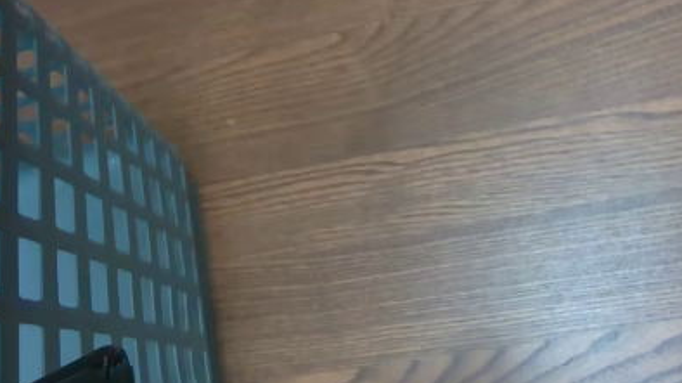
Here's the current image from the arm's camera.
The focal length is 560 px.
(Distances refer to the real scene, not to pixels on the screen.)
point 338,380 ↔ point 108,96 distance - 243 mm
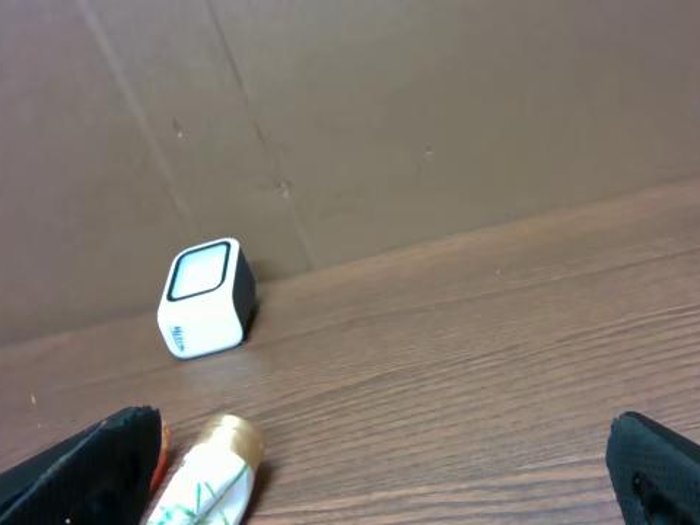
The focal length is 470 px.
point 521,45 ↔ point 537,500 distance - 473 mm
